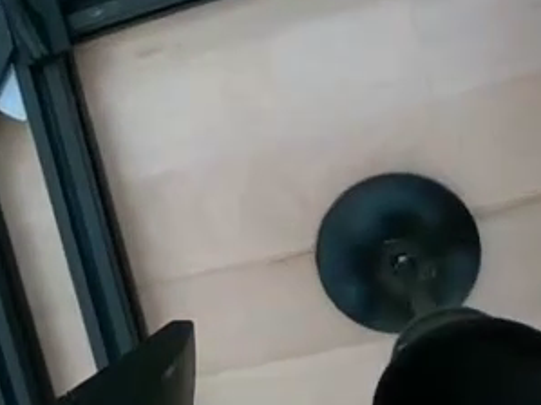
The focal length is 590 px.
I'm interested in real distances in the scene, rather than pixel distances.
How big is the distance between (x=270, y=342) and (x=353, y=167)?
0.274ft

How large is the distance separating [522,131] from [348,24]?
0.262 ft

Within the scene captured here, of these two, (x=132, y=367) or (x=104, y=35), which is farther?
(x=104, y=35)

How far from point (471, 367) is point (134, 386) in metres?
0.049

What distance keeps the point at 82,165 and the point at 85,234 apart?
0.030m

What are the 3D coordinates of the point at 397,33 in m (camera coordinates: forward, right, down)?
(0.236, 0.050, -0.066)

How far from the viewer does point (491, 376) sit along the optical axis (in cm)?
8.2

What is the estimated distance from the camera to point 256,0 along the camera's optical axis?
242 mm

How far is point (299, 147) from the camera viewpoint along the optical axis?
244mm

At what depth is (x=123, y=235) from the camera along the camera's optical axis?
258mm

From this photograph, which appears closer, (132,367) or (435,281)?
(132,367)

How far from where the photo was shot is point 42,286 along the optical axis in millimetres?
258

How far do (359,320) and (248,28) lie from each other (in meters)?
0.129

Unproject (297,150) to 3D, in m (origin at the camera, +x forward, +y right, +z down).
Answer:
(0.245, 0.011, -0.021)

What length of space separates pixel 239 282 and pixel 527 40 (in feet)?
0.491

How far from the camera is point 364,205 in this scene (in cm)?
24.1

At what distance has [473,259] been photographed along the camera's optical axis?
0.237 metres

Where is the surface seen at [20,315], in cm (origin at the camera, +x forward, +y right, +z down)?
(25.4, -11.1, 5.0)

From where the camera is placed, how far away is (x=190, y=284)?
0.256m

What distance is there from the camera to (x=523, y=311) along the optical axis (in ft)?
0.781
